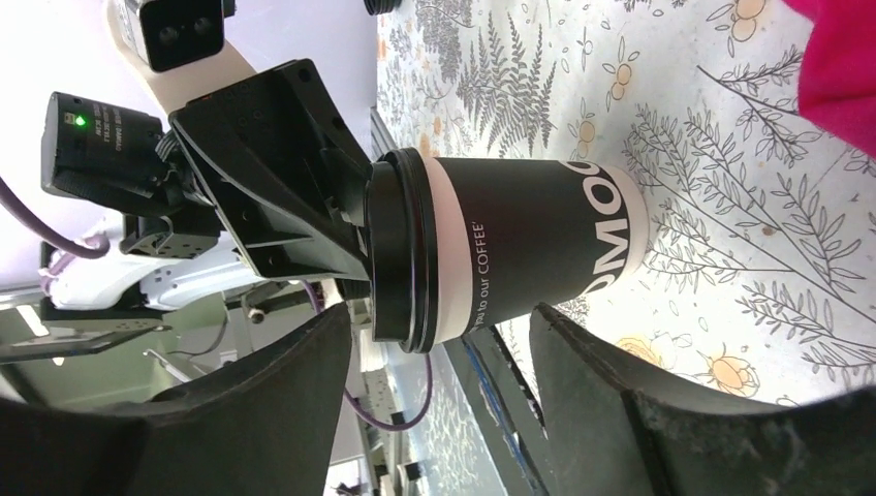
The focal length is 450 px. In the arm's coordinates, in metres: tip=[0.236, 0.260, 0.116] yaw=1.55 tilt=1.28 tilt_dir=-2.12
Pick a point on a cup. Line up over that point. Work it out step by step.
Cup: at (503, 235)
Going straight down, the gripper lands at: (697, 264)
Error right in the image ≈ -0.025 m
Error up in the image ≈ 0.013 m
Image right, in the arm's axes = (cos(yaw), sin(yaw)) = (cos(1.55), sin(1.55)) = (0.021, 1.000)
Image up, in the arm's axes = (-sin(yaw), cos(yaw)) = (-1.000, 0.021)
Move = error right × image right + error up × image up = -0.025 × (0.021, 1.000) + 0.013 × (-1.000, 0.021) = (-0.014, -0.025) m
Goal = tip + move = (0.236, 0.260) + (-0.014, -0.025) = (0.222, 0.235) m
Length of the move = √((-0.014)² + (-0.025)²) = 0.029 m
Lined up already (within 0.02 m)? 0.029 ≥ 0.02, so no
